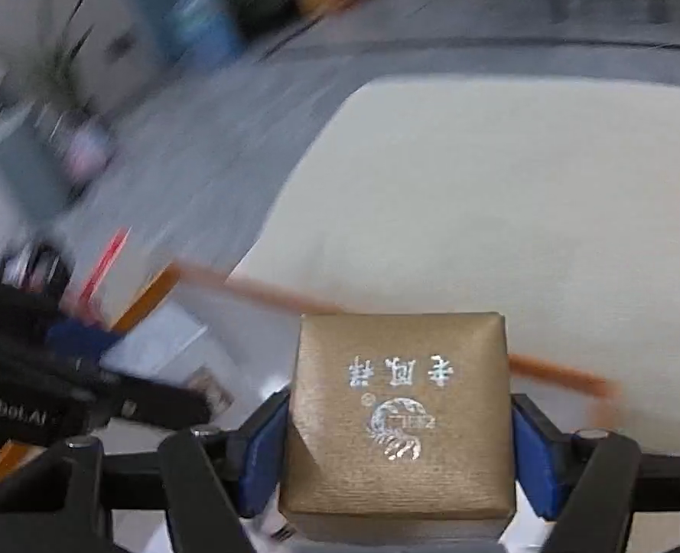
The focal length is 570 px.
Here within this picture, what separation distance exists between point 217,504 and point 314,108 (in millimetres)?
1858

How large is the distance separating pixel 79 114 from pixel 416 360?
7.899 ft

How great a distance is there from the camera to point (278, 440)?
0.111 meters

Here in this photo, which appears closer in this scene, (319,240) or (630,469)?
(630,469)

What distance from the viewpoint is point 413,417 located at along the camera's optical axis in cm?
11.1

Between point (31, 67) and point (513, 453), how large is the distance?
2.513 meters

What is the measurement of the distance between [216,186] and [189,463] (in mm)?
1628

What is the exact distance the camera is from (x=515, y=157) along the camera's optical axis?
41.9 centimetres

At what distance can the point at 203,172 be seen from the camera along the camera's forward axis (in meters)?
1.748

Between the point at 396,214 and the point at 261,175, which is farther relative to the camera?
the point at 261,175

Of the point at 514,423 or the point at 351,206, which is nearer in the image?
the point at 514,423

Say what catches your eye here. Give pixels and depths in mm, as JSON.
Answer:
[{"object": "gold gift box", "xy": [399, 419], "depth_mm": 111}]

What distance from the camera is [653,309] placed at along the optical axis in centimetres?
30.4

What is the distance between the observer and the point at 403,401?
113mm

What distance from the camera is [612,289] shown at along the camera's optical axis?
1.059ft

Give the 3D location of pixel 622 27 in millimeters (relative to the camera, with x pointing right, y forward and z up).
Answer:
(944, 1645, 857)

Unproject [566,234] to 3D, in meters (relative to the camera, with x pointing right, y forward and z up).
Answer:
(0.150, 0.359, 0.028)

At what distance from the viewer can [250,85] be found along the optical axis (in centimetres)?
222.6
